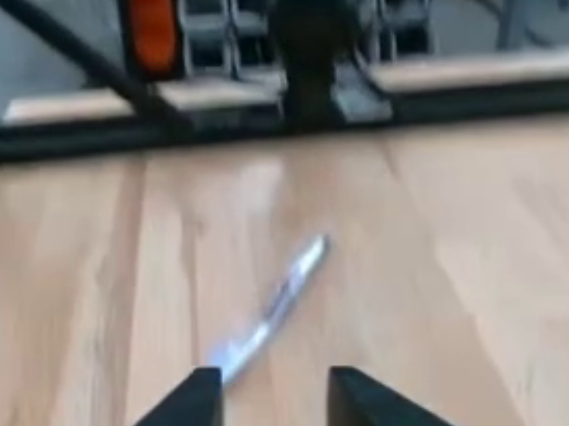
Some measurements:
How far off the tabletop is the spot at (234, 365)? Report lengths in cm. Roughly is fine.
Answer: 0
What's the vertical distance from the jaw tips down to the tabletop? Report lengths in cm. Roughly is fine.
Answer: 23
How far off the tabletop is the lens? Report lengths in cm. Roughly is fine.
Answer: 32
